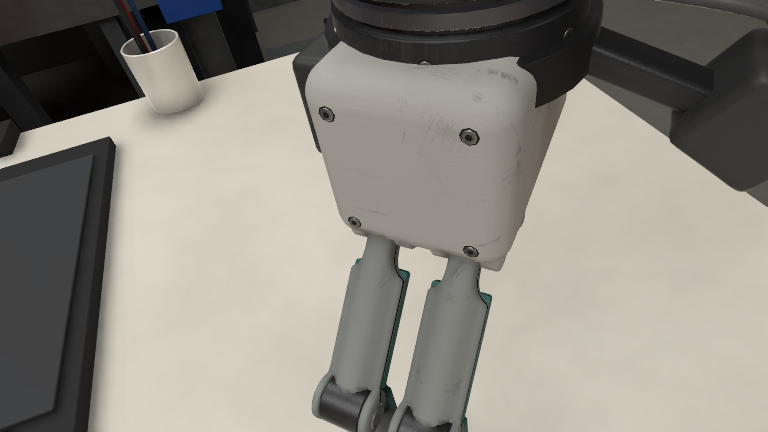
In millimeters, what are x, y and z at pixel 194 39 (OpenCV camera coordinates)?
(-636, -592, 1612)

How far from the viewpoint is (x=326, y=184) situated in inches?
21.66

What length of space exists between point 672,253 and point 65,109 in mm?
2762

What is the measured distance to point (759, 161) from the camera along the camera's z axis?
10.6 centimetres

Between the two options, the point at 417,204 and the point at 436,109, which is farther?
the point at 417,204

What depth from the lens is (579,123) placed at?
0.566m

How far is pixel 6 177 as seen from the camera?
0.618m

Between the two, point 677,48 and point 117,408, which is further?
point 677,48

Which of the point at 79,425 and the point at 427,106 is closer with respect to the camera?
the point at 427,106

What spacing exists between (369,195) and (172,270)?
0.425m

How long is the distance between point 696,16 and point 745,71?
8.694 ft

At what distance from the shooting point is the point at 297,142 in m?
0.617

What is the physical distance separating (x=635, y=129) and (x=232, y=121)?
1.690 feet

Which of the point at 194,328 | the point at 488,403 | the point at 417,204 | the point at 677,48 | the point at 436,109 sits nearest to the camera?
the point at 436,109

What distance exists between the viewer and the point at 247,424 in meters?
0.365

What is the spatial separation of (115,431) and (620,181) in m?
0.508

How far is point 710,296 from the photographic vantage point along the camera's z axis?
387 mm

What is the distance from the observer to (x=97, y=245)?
0.505 metres

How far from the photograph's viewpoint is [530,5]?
0.311ft

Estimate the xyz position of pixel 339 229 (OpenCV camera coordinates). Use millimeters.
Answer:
(-46, 14, 497)

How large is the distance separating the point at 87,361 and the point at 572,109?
1.883 feet

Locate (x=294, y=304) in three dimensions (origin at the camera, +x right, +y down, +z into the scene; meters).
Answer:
(-0.081, 0.081, 0.438)

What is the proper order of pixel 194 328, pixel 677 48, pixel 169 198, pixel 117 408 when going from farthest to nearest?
pixel 677 48 > pixel 169 198 > pixel 194 328 > pixel 117 408
